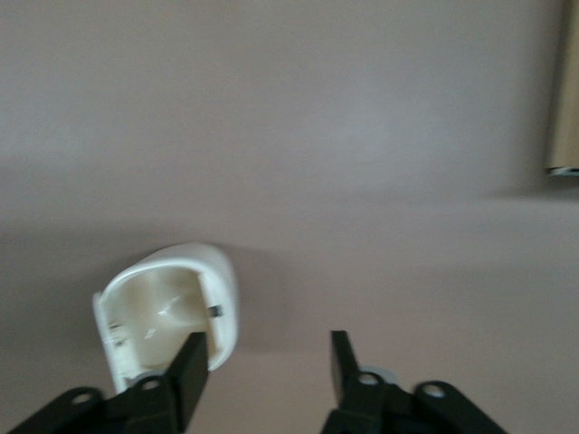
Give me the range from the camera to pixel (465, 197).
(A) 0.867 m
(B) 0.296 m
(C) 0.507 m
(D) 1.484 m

(C)

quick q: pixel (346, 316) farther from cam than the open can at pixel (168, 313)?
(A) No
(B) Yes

(B)

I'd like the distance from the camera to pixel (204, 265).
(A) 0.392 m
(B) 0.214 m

(A)

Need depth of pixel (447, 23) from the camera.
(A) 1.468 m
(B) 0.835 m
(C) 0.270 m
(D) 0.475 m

(D)

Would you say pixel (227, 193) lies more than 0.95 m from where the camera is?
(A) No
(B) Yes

(A)

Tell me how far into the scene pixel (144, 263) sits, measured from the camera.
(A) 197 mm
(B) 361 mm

(B)

